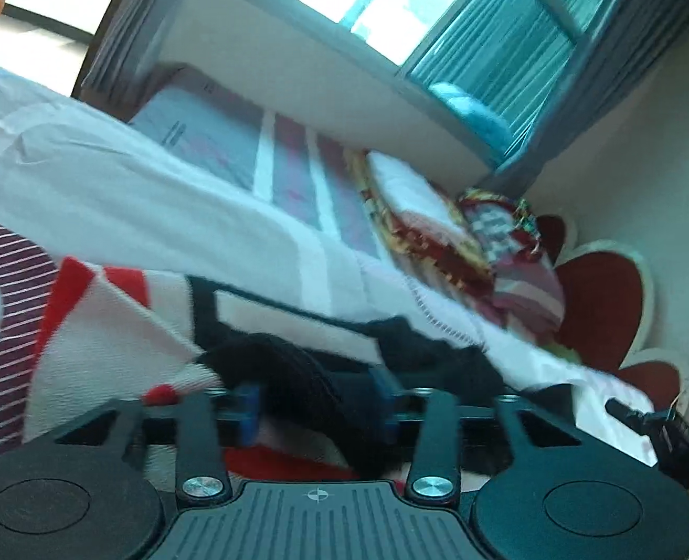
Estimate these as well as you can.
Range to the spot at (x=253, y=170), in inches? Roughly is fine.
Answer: ~41 inches
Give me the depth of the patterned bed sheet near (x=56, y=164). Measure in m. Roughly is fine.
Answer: ~0.16 metres
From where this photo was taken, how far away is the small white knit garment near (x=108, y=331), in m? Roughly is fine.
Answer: ~0.12 metres
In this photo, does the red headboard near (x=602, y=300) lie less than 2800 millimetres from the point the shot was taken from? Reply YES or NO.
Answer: YES
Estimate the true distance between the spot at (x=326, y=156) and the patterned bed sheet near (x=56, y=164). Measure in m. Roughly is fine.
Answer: ~1.47 metres
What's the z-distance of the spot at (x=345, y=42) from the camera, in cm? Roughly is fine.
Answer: ~148 centimetres
